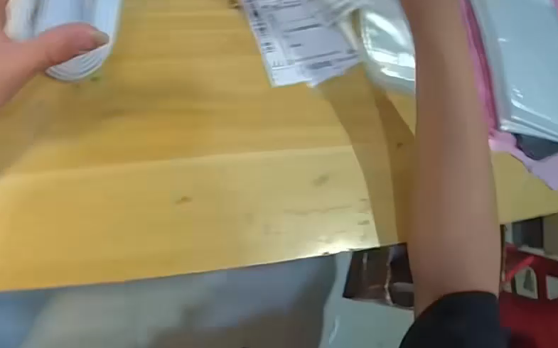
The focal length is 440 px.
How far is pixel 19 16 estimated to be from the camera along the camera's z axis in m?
0.28

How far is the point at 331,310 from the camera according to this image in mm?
1155

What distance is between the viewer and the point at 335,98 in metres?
0.38

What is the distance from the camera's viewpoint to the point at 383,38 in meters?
0.39

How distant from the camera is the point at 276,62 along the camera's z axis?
0.36 meters

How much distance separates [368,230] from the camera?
1.260ft

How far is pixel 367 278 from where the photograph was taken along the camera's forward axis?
0.69 metres

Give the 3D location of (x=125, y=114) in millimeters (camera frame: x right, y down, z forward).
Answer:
(-115, -47, 317)

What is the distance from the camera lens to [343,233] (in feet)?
1.23

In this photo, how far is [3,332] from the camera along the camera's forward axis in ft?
1.20

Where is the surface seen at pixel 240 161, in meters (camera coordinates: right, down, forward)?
(-0.030, -0.009, 0.340)
